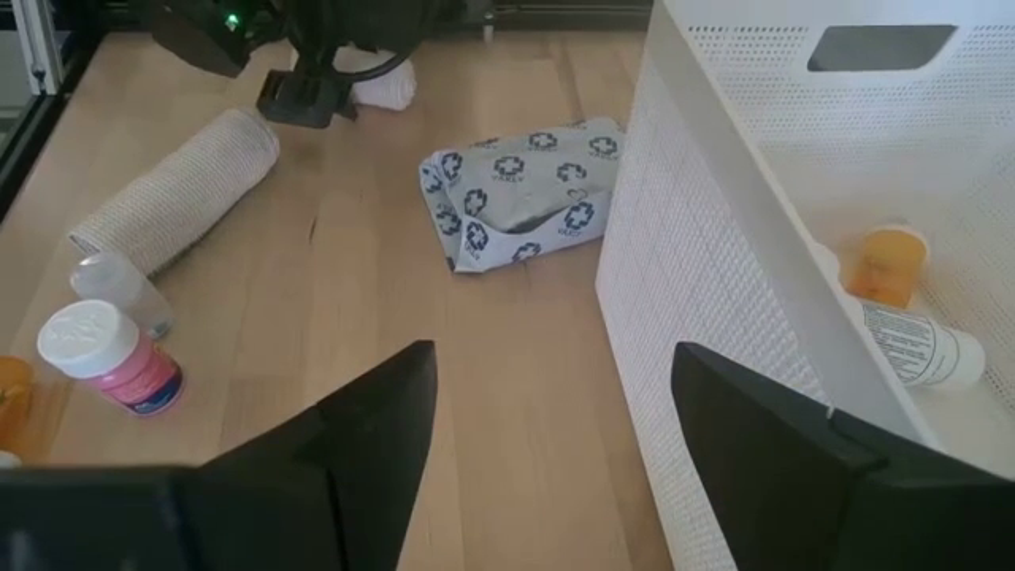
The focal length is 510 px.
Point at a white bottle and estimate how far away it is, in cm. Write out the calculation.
Pixel: (923, 352)
Endpoints: (913, 386), (928, 317)
Size in pixels = √((928 − 913)² + (386 − 317)²) = 71 px
Actual size ≈ 4.6 cm
Distance = focal length × actual size ÷ size in pixels = 510 × 4.6 ÷ 71 = 33.0 cm
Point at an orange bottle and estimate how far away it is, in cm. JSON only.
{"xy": [885, 262], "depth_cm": 38.0}
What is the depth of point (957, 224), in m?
0.377
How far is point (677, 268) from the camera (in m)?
0.237
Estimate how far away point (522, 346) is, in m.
0.357
